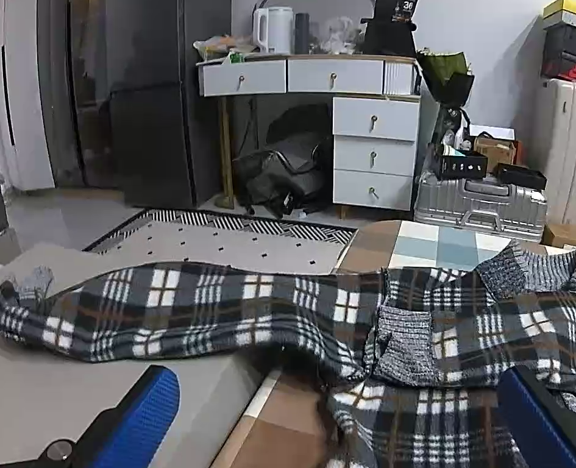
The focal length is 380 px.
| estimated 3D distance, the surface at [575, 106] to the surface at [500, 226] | 47.2 cm. |
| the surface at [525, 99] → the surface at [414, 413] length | 145.1 cm. |
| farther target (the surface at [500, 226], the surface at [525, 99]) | The surface at [525, 99]. |
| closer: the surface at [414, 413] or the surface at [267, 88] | The surface at [414, 413]. |
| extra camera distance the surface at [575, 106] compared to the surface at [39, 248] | 43.9 cm. |
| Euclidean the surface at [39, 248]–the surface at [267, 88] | 100.2 cm. |
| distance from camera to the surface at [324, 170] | 137.7 cm. |
